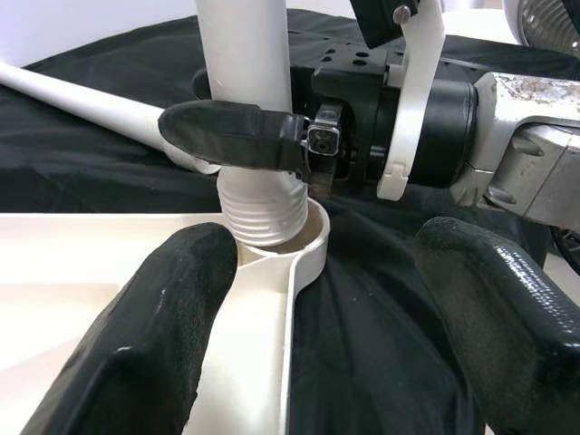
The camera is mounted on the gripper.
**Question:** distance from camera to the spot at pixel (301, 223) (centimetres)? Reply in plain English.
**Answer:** The distance from the camera to the spot at pixel (301, 223) is 20.5 centimetres.

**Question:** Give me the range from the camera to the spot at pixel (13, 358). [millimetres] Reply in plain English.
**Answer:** Looking through the camera, the spot at pixel (13, 358) is about 171 millimetres away.

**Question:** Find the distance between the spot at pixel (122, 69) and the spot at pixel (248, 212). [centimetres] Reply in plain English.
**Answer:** The distance from the spot at pixel (122, 69) to the spot at pixel (248, 212) is 36.5 centimetres.

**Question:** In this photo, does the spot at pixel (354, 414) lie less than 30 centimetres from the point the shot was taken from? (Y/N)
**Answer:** Y

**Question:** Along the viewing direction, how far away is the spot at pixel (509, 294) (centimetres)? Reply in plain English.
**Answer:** The spot at pixel (509, 294) sits 6.3 centimetres from the camera.

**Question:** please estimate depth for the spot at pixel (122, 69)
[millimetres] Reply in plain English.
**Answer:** In camera coordinates, the spot at pixel (122, 69) has a depth of 446 millimetres.

